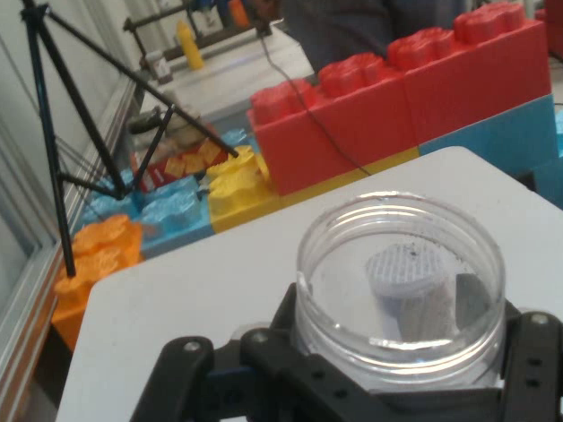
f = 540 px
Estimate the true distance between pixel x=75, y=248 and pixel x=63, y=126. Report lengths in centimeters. 60 centimeters.
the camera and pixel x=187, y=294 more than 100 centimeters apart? Nope.
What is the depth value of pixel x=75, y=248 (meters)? 1.03 meters.
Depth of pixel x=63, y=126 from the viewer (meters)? 1.50 meters.
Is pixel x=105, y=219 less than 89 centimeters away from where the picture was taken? Nope.
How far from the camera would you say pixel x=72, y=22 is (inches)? 83 inches.
